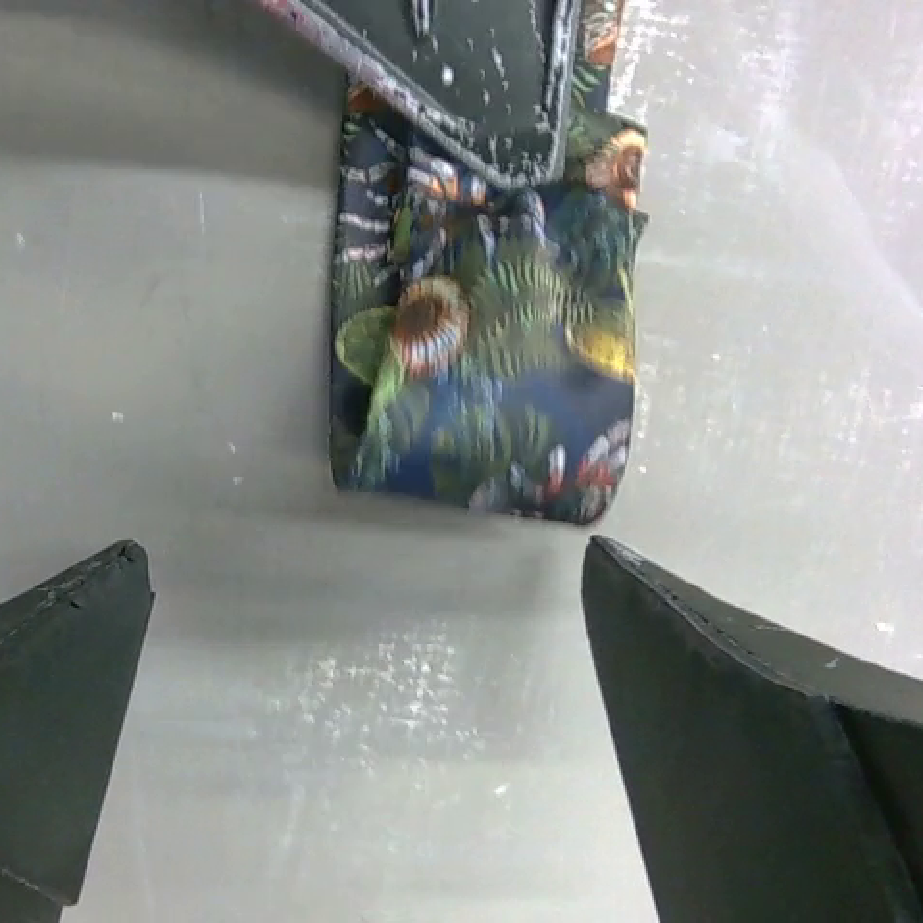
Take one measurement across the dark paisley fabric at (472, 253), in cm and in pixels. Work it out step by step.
Actual size ≈ 5.6 cm
Opposite edges: (337, 245), (634, 264)
Apparent size = √((634 − 337)² + (264 − 245)²) = 298 px
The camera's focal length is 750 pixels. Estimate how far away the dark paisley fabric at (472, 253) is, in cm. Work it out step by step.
Depth = focal length × actual size ÷ apparent size = 750 × 5.6 ÷ 298 = 14.1 cm
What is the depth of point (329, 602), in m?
0.17
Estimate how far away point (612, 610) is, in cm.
12.9
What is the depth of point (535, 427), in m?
0.13
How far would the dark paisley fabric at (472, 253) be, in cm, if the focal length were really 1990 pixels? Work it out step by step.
Depth = focal length × actual size ÷ apparent size = 1990 × 5.6 ÷ 298 = 37.4 cm
